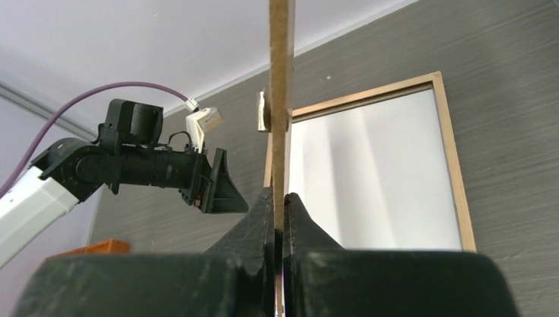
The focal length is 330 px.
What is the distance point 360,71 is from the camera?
0.654 metres

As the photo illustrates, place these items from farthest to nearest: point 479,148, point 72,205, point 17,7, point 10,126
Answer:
point 10,126 → point 17,7 → point 479,148 → point 72,205

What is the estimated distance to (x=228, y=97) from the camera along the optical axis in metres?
0.829

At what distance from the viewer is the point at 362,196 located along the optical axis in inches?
21.18

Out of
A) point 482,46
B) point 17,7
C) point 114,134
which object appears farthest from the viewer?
point 17,7

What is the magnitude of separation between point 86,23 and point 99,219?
0.487 metres

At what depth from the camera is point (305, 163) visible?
24.58 inches

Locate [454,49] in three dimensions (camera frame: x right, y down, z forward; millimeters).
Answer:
(309, -192, 570)

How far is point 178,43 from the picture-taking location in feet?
2.527

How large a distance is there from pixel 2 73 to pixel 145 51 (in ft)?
1.233

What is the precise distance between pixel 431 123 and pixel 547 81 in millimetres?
168

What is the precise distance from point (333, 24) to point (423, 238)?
0.503 m

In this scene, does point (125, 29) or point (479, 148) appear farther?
point (125, 29)

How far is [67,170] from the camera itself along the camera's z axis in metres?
0.389

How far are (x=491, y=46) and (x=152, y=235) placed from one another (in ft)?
2.522

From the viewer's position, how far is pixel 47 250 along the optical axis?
0.856 meters

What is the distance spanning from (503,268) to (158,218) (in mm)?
667

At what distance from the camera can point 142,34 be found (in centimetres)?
74.9

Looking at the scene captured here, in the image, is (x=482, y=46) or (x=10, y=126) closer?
(x=482, y=46)

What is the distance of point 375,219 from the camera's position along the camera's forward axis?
511mm

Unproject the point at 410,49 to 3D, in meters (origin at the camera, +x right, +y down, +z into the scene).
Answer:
(0.250, -0.208, 0.617)

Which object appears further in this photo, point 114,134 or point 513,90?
point 513,90

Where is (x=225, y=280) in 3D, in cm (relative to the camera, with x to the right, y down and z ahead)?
(-0.6, 1.3, 3.6)
